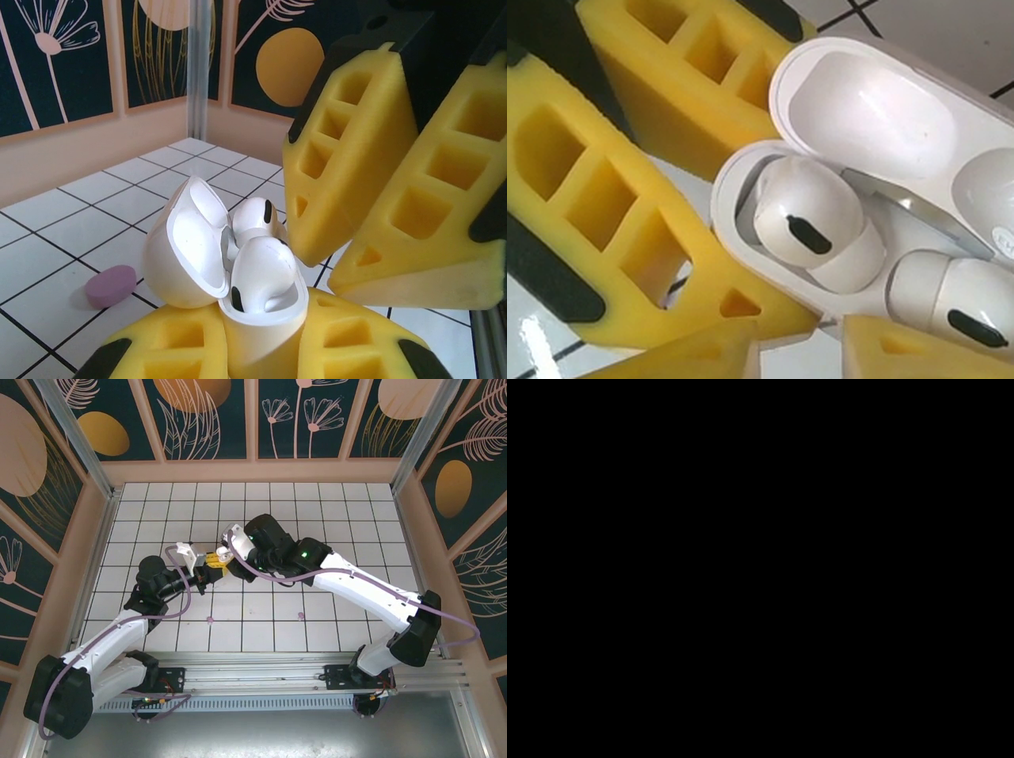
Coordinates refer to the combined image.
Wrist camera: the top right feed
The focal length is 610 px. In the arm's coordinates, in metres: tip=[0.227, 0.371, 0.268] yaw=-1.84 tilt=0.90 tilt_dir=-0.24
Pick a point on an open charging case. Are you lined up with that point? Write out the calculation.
Open charging case: pixel (913, 196)
Going straight down, the gripper lands at: (802, 350)
Error right in the picture ~ 0.018 m
Error up in the picture ~ 0.022 m
Picture right, in the arm's axes = (cos(yaw), sin(yaw)) = (cos(-1.84), sin(-1.84)) = (-0.266, -0.964)
Picture up, in the arm's axes = (-sin(yaw), cos(yaw)) = (0.964, -0.266)
Move = error right * picture right + error up * picture up = 0.018 * (-0.266, -0.964) + 0.022 * (0.964, -0.266) = (0.016, -0.023) m
New position = tip + move = (0.227, 0.371) + (0.016, -0.023) = (0.243, 0.348) m
Distance to move = sqrt(0.016**2 + (-0.023)**2) = 0.028 m
Lined up (within 0.02 m)? 0.028 >= 0.02, so no
